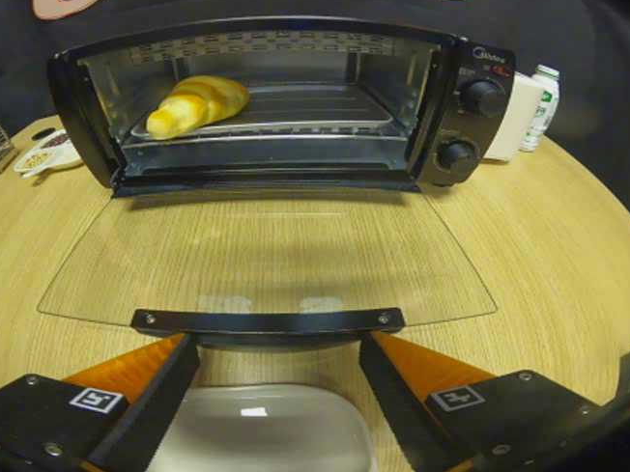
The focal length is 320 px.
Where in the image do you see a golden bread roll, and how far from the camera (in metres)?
[197,105], 0.240 metres

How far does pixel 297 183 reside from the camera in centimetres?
29.0

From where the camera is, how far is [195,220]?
26.9 cm

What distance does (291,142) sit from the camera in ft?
0.961

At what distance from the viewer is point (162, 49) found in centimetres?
18.0

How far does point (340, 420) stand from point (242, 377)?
6.8cm

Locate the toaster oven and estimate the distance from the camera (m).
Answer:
(273, 107), 0.318 m

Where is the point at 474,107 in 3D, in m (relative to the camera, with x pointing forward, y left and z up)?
(0.212, -0.132, 0.116)

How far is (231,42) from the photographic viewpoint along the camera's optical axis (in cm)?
18.5

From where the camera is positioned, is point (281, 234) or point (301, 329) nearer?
point (301, 329)

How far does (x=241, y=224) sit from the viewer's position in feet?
0.889

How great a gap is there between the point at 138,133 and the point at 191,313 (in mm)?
207

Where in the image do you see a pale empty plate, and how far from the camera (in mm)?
(263, 446), 134 mm

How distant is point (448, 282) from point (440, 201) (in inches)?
4.81

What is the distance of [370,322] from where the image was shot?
162 mm

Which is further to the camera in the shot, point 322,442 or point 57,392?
point 322,442

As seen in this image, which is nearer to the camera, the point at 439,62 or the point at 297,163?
the point at 439,62

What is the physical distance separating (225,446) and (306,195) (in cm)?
25.7

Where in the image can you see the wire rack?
[320, 112]

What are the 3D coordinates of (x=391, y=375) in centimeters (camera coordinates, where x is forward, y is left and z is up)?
(10.9, -3.1, -6.2)

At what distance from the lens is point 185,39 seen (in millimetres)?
169

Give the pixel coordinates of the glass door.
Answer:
(273, 257)
